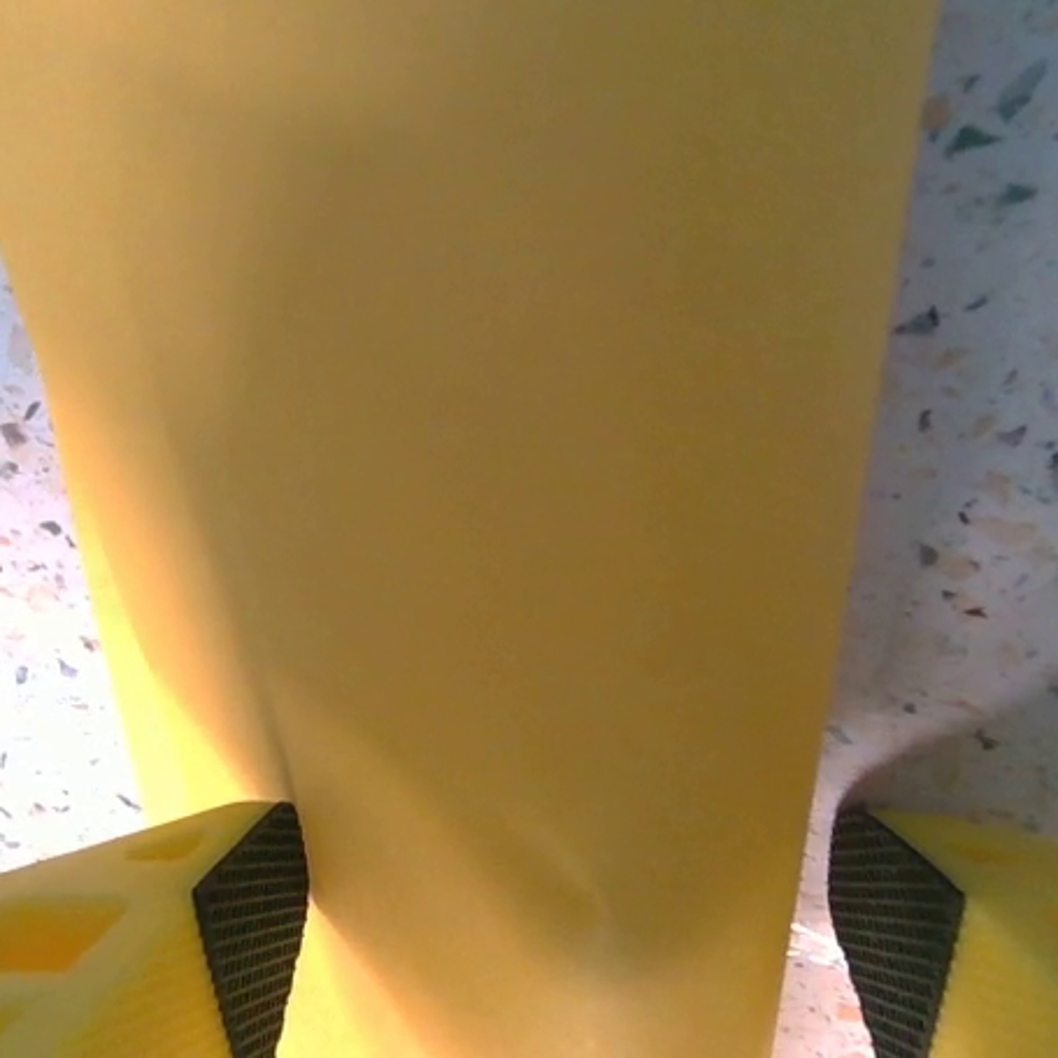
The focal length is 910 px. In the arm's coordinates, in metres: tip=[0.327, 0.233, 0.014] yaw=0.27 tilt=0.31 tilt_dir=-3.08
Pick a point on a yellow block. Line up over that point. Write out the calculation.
Yellow block: pixel (452, 277)
Where the gripper would land: (581, 832)
Offset right in the picture: about -0.011 m
Offset up in the picture: about 0.056 m
Picture right, in the arm's axes = (cos(yaw), sin(yaw)) = (cos(0.27), sin(0.27)) = (0.964, 0.267)
Picture up, in the arm's axes = (-sin(yaw), cos(yaw)) = (-0.267, 0.964)
Move = offset right * picture right + offset up * picture up = -0.011 * (0.964, 0.267) + 0.056 * (-0.267, 0.964) = (-0.026, 0.051) m
Goal = tip + move = (0.327, 0.233) + (-0.026, 0.051) = (0.301, 0.284) m
Distance to move = sqrt((-0.026)^2 + 0.051^2) = 0.057 m
Lined up before the move (within 0.02 m)? 0.057 >= 0.02, so no
